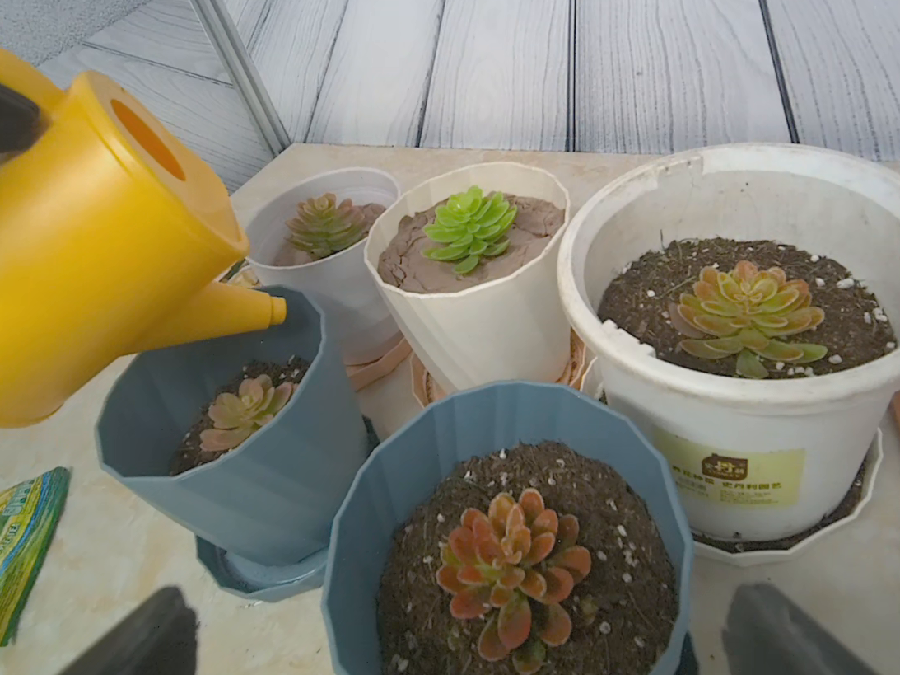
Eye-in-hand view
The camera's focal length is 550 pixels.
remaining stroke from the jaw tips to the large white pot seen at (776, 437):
11.0 cm.
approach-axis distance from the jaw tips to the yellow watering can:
12.7 cm.
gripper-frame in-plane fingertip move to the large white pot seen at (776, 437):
Right: 12.2 cm; down: 6.3 cm.
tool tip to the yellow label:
19.7 cm.
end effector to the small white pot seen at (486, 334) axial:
20.9 cm.
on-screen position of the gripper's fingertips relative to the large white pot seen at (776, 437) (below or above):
Below.
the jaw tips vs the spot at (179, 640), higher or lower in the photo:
Higher.
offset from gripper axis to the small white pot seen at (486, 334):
Right: 0.9 cm; down: 8.1 cm.
